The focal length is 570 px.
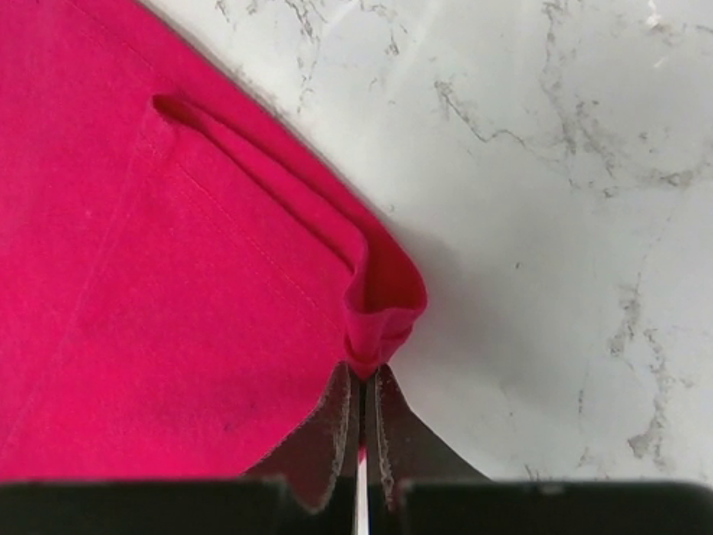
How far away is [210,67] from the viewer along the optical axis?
0.607 ft

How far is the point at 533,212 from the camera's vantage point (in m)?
0.139

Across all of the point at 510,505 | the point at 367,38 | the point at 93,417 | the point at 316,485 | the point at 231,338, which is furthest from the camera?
the point at 93,417

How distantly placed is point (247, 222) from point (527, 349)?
9.5 cm

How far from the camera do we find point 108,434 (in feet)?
0.723

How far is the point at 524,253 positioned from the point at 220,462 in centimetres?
12.6

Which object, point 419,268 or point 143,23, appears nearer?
point 419,268

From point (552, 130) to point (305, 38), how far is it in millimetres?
78

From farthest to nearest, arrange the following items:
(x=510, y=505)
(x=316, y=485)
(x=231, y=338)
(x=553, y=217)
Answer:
(x=231, y=338) > (x=553, y=217) > (x=316, y=485) > (x=510, y=505)

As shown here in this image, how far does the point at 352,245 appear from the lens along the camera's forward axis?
16.1 cm

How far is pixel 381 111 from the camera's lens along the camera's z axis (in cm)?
15.8

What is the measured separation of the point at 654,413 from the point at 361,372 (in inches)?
2.72

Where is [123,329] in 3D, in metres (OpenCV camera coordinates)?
(-0.087, 0.023, 0.213)

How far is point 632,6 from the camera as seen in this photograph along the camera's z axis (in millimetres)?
125

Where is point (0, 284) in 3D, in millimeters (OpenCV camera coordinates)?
(-155, 8, 249)

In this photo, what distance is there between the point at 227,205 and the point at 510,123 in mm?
93

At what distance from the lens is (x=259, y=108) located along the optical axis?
0.579 ft

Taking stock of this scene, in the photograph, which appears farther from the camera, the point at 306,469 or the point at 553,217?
the point at 553,217

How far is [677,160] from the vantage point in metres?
0.122

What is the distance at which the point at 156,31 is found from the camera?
7.70 inches

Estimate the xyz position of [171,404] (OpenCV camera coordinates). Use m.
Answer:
(-0.067, 0.050, 0.203)

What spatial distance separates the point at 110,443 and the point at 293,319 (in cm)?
10.4

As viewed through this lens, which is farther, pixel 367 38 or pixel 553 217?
pixel 367 38
